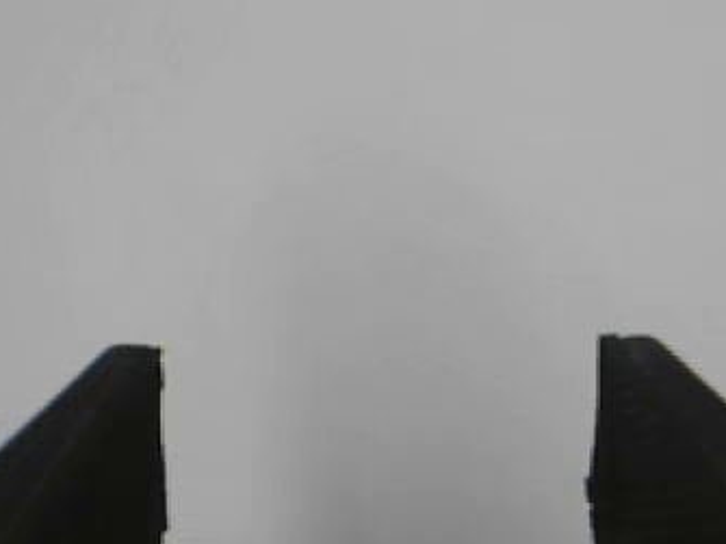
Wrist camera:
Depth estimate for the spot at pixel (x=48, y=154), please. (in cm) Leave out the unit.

43.1

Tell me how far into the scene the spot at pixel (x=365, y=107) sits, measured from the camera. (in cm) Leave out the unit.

44.6

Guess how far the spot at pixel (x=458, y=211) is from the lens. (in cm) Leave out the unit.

41.8

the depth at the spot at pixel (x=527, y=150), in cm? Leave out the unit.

43.4

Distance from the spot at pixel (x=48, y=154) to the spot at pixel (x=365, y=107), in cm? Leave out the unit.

13.0

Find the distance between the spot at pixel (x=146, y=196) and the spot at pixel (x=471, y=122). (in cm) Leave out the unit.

13.7

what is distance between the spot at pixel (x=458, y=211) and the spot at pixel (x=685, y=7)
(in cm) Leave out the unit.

16.0

